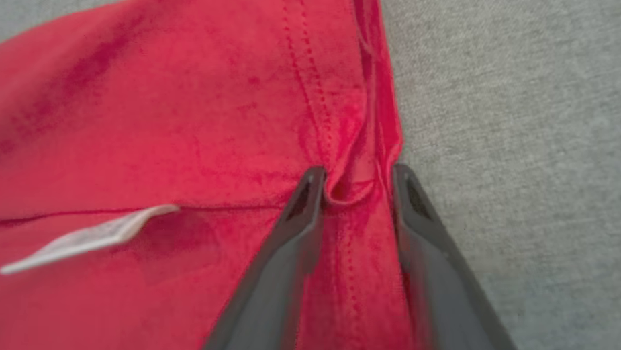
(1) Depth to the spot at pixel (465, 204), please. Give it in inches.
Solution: 3.5 in.
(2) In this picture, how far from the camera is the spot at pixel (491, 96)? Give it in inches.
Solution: 3.5 in.
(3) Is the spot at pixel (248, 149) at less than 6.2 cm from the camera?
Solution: No.
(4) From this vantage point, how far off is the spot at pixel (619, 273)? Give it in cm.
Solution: 7.6 cm.
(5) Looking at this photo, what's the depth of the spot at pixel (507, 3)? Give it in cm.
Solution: 9.0 cm.
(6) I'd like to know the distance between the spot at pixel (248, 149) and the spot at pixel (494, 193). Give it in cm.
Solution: 7.2 cm.
